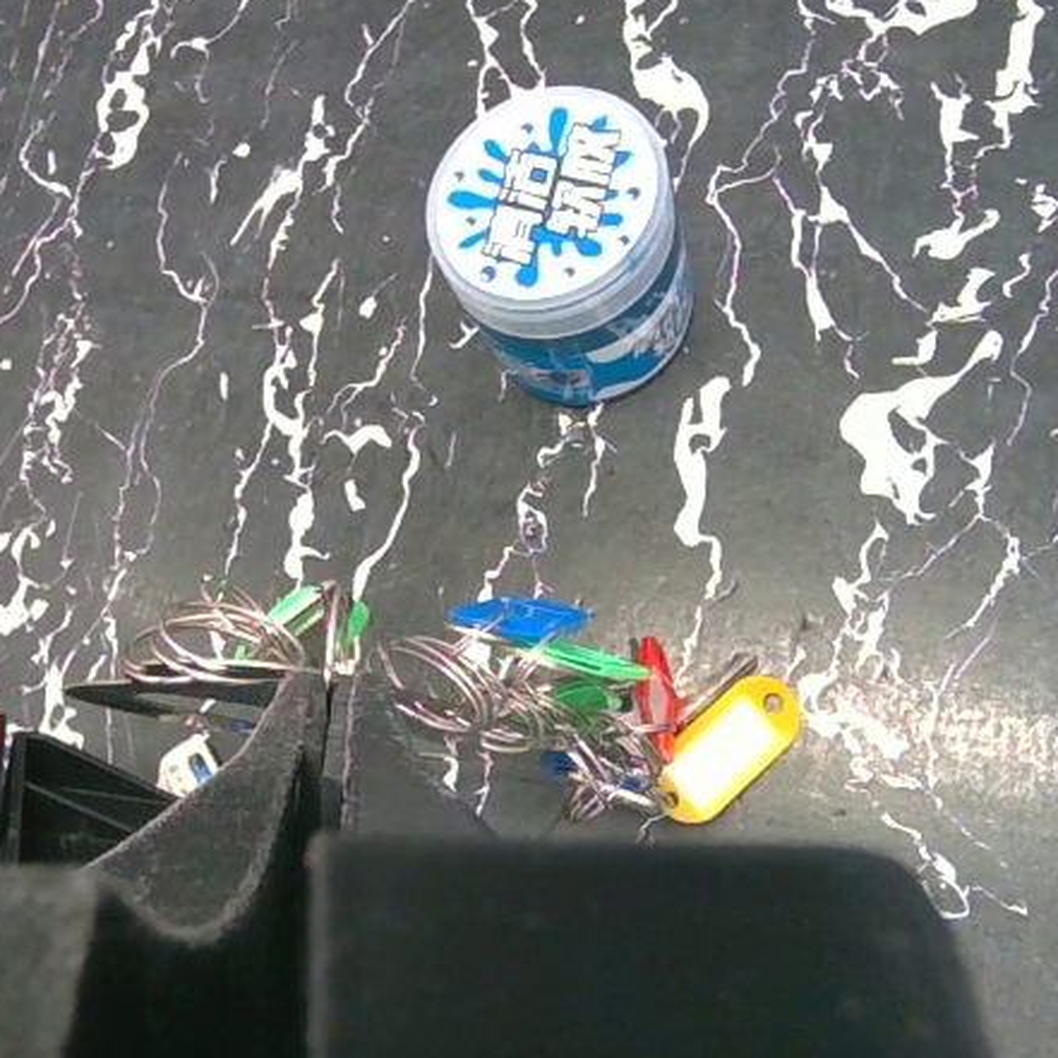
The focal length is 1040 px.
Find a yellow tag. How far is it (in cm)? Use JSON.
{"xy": [735, 740], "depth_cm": 28.9}
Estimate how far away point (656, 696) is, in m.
0.302
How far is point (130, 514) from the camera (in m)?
0.380
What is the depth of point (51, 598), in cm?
38.5
